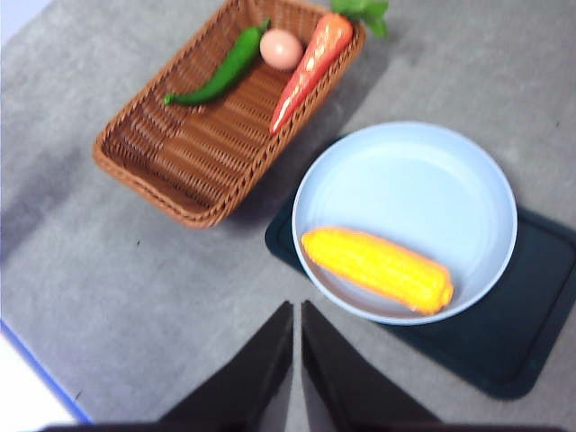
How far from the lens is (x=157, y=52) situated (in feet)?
1.948

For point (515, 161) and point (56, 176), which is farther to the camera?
point (56, 176)

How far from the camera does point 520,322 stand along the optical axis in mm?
337

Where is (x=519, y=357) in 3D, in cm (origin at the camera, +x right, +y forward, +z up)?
(17.9, 32.5, -11.4)

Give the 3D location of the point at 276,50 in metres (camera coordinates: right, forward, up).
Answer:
(-0.022, 0.476, 0.192)

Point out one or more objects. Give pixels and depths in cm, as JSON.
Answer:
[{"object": "green pepper", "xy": [220, 67], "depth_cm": 50.5}, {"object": "carrot", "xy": [310, 67], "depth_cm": 43.2}, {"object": "yellow-orange corn", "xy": [377, 266], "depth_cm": 33.9}, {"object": "flat black tray", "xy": [531, 307], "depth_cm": 34.1}, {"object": "brown wicker basket", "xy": [172, 153], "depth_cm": 47.9}, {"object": "light blue plate", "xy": [423, 172], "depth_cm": 41.7}]

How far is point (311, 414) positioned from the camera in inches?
3.91

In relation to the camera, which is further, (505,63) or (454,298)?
(505,63)

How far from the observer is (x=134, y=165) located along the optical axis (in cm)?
46.1

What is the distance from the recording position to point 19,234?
49.2cm

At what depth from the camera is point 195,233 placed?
442 mm

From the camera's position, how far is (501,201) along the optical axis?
36.9 cm

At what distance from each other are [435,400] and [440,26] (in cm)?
43.2

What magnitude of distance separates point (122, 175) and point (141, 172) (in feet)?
0.122

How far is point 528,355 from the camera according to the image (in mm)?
322

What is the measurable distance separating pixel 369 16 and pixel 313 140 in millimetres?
141

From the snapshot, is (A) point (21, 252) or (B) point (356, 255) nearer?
(B) point (356, 255)

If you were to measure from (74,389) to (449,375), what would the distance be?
0.345m
